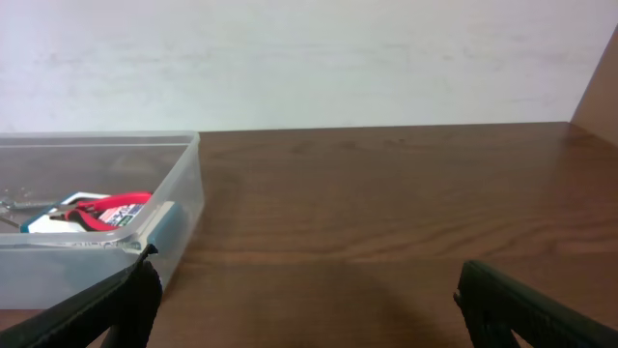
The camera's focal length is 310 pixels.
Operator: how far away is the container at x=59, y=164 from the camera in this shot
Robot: 15.9 in.
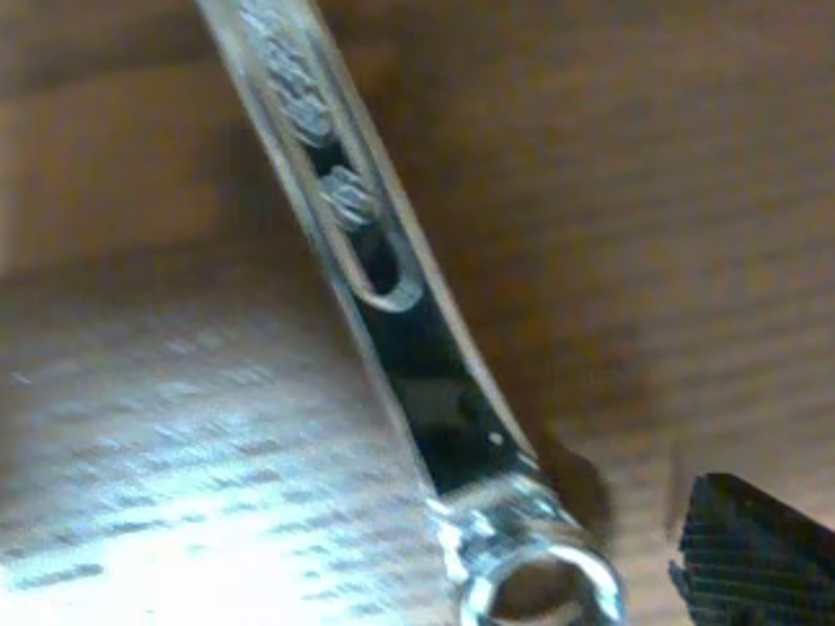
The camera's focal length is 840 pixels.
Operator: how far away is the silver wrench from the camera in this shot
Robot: 3.5 in.
